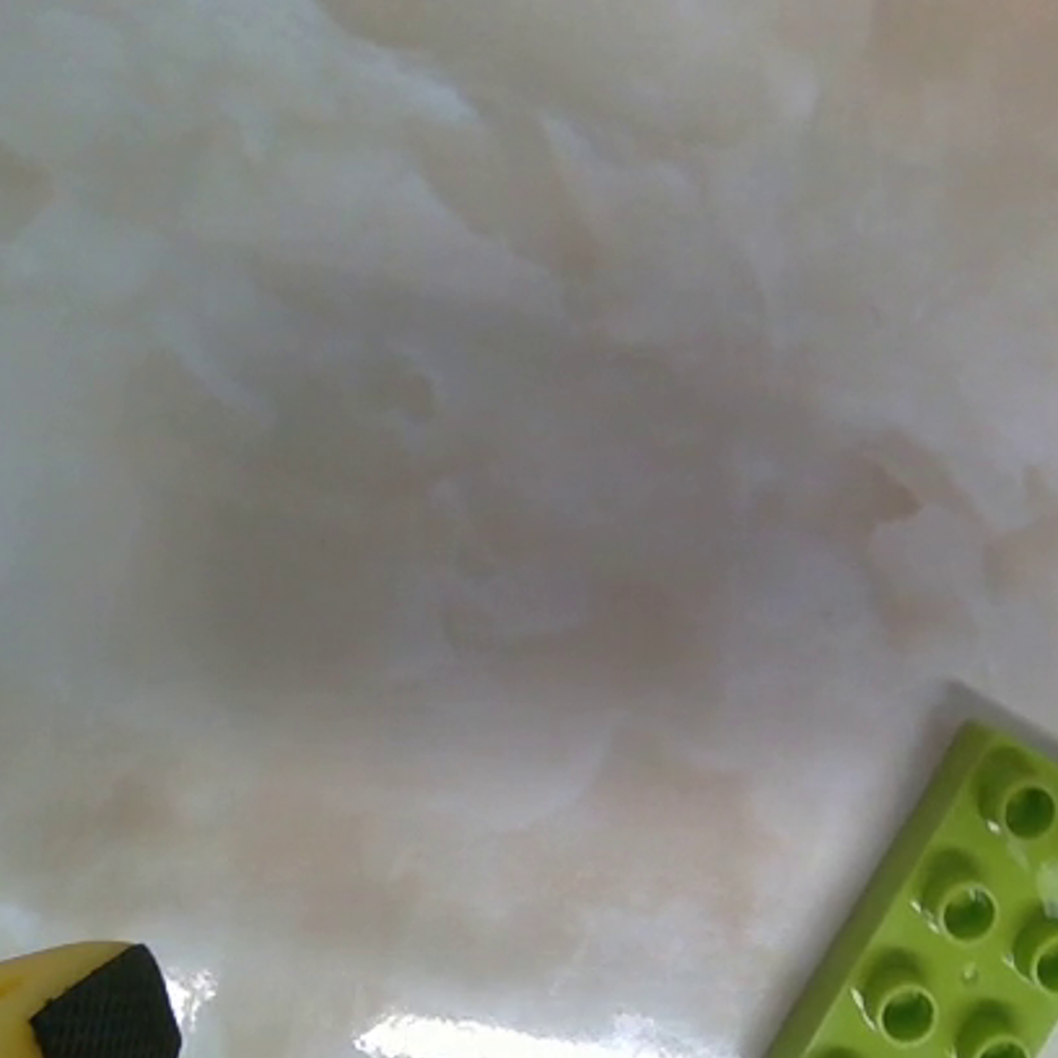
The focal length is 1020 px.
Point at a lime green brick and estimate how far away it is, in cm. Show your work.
Pixel: (971, 940)
Endpoints: (856, 908), (1052, 1025)
Apparent span = √((1052 − 856)² + (1025 − 908)²) = 228 px
True span ≈ 3.2 cm
Depth = focal length × true span ÷ apparent span = 1020 × 3.2 ÷ 228 = 14.3 cm
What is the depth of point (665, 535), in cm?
14.2
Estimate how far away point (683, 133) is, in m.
0.138
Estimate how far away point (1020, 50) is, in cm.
14.2
